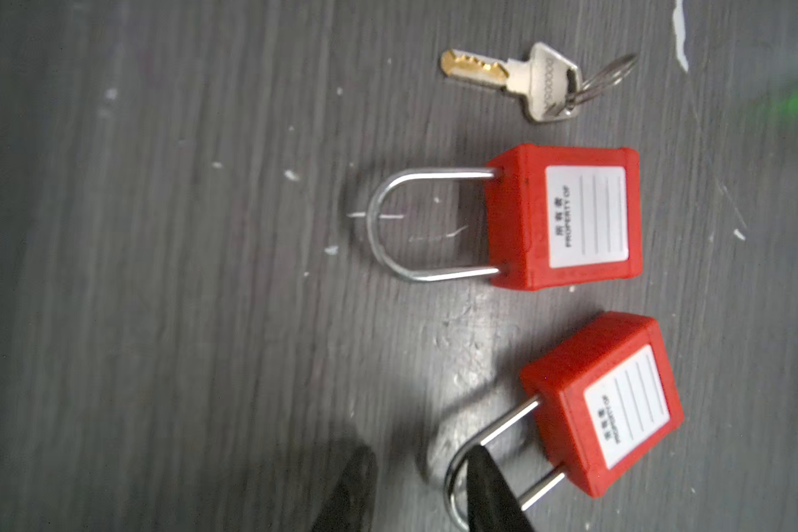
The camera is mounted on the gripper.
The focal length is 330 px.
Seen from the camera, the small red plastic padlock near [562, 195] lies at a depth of 3.8in.
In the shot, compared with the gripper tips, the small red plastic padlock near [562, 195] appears higher.
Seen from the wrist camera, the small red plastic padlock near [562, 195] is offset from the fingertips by 1.7in to the right.
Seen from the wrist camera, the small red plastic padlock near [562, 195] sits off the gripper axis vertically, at 2.5in up.
